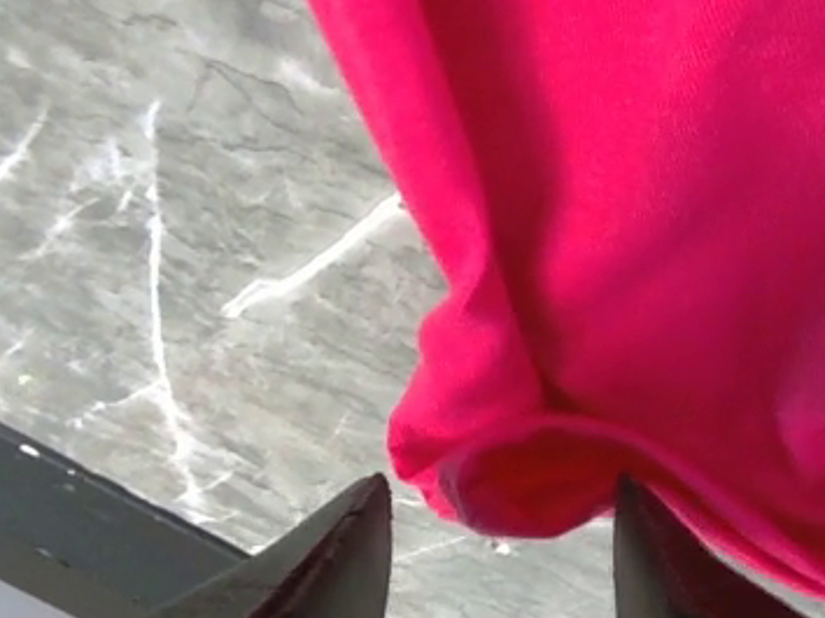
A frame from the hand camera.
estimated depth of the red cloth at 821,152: 12 centimetres.
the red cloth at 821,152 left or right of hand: Right.
